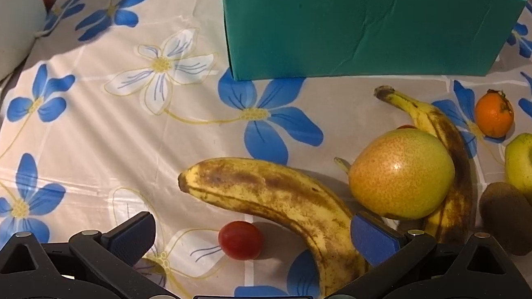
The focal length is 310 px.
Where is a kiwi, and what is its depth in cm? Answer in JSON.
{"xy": [508, 224], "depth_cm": 15.8}
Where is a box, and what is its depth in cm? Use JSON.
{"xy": [365, 30], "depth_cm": 21.5}
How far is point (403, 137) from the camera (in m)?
0.164
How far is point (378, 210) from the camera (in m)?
0.173
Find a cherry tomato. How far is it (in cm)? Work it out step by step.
Location: (240, 240)
Edges: (218, 239), (264, 242)
Size in pixels = √((264 - 218)² + (242 - 239)²) = 46 px
Real size ≈ 2.9 cm
Depth = focal length × real size / size in pixels = 310 × 2.9 / 46 = 19.5 cm
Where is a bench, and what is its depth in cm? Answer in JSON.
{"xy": [95, 123], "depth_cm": 25.0}
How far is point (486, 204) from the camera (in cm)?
17.6
